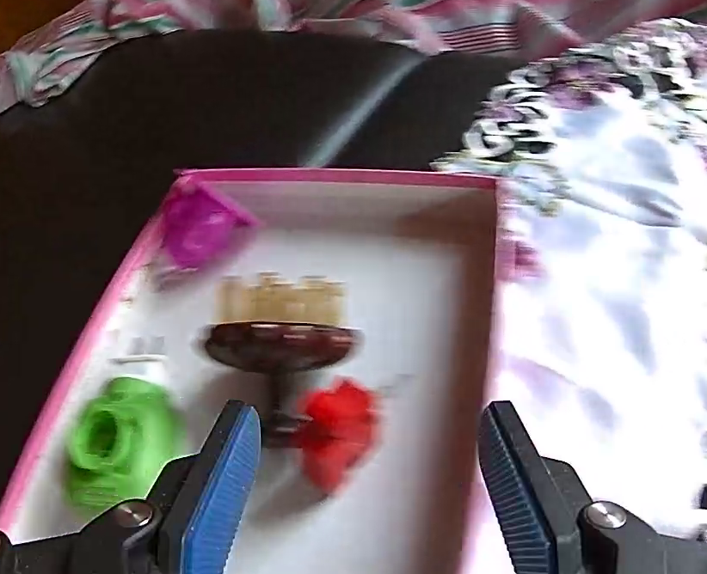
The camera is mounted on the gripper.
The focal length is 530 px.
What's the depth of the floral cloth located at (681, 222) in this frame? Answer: 25.9 centimeters
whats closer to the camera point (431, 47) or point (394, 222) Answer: Point (394, 222)
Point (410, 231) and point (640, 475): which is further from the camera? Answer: Point (410, 231)
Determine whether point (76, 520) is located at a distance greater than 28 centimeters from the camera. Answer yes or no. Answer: No
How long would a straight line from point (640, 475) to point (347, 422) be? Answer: 12.4 centimeters
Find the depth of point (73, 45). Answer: 56.8 centimeters
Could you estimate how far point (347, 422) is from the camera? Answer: 17.8 centimeters
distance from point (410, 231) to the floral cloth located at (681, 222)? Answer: 15.8 centimeters
